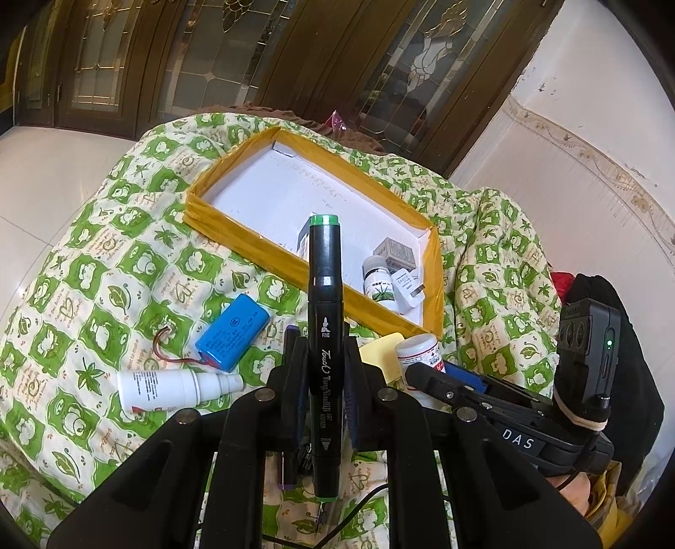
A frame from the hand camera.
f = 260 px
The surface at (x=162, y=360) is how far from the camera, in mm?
roughly 162 mm
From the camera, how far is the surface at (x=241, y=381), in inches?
roughly 7.2 in
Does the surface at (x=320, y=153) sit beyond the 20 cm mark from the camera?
yes
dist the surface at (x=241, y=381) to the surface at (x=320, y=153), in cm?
roughly 34.0 cm
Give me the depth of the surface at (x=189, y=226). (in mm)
roughly 242 mm
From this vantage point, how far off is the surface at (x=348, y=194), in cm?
roughly 40.0 cm
